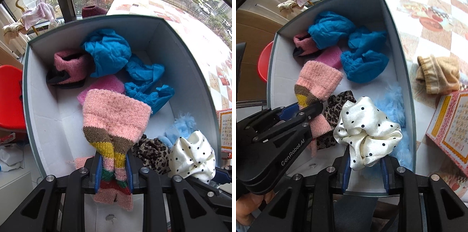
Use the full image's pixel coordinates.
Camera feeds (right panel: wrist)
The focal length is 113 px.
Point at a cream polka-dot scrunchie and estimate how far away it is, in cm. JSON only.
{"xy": [367, 125], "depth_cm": 9.2}
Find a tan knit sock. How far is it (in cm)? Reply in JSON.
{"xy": [439, 74], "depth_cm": 12.5}
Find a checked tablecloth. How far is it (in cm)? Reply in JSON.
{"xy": [429, 35], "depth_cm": 15.0}
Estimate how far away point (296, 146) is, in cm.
8.0
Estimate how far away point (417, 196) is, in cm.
4.9
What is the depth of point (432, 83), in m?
0.14
